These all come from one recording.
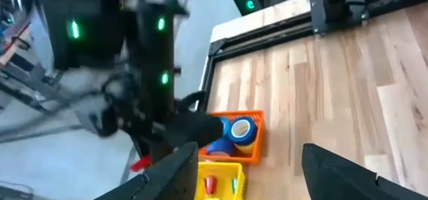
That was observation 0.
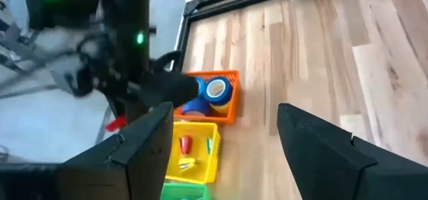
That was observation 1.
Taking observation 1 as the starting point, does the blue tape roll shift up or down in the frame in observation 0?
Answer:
Down
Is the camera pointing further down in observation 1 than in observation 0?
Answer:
Yes
